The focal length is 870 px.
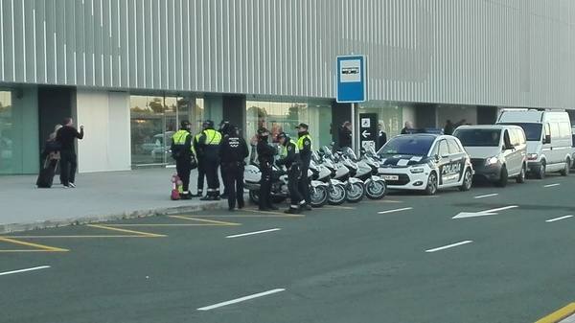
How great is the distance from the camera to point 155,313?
7.86 m

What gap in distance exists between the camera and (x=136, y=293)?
8.87m

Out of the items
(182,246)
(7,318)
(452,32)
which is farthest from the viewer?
(452,32)

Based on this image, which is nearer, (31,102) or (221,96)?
(31,102)

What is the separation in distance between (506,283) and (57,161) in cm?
1429

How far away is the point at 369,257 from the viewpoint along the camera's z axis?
11344 millimetres

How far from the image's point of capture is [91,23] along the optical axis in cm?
2583

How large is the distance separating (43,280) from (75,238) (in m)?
3.81

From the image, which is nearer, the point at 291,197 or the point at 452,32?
the point at 291,197

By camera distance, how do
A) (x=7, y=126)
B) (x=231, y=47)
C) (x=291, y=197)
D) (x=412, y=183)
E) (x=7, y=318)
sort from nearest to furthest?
(x=7, y=318)
(x=291, y=197)
(x=412, y=183)
(x=7, y=126)
(x=231, y=47)

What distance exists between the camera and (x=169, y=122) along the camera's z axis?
31.6 metres

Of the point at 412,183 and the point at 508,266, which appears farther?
the point at 412,183

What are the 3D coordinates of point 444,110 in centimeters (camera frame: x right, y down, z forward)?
(884, -286, 4928)

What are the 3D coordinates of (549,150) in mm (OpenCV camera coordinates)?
(8610, -346, 28703)

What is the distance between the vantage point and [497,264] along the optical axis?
35.1 ft

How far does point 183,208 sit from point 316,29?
19235 mm

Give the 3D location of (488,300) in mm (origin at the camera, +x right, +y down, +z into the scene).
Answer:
(1937, 1341, 8430)

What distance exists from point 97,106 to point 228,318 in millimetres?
21414

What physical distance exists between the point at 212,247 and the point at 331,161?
7.10m

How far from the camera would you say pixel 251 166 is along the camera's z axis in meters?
18.3

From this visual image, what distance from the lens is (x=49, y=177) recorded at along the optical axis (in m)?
21.2

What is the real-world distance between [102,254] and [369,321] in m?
5.27

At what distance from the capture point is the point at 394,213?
675 inches
